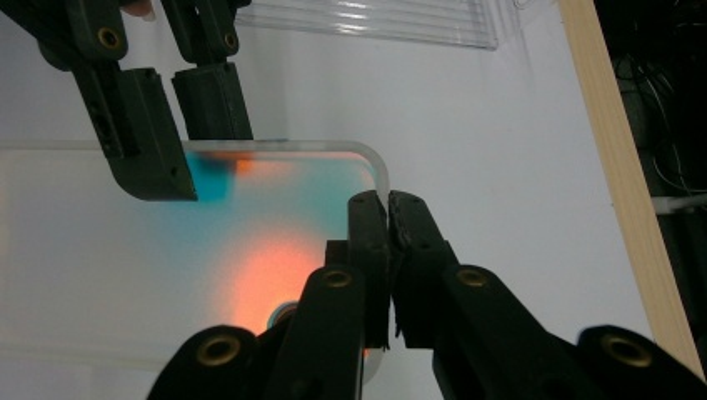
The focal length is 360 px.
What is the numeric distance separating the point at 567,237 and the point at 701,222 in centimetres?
169.5

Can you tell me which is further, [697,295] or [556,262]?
[697,295]

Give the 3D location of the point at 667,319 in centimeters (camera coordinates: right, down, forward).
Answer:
(32.4, 12.3, 37.0)

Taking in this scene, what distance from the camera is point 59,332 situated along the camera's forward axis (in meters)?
0.158

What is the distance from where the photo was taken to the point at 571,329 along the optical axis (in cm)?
30.0

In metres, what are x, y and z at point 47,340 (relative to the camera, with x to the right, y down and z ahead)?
(-0.134, 0.062, 0.158)

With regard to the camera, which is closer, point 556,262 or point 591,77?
point 556,262

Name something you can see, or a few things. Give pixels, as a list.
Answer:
- case [275,242]

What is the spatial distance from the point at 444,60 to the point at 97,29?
276 mm

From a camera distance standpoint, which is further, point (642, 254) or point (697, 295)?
point (697, 295)

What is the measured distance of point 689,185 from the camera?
1.481 m

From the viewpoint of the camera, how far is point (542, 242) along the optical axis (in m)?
0.309

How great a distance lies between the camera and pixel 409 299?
3.05 inches

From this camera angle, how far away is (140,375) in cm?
19.2

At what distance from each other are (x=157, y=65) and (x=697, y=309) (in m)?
1.882

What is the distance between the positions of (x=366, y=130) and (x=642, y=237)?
33.3 cm

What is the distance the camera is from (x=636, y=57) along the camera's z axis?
4.945 ft

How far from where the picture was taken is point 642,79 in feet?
5.030
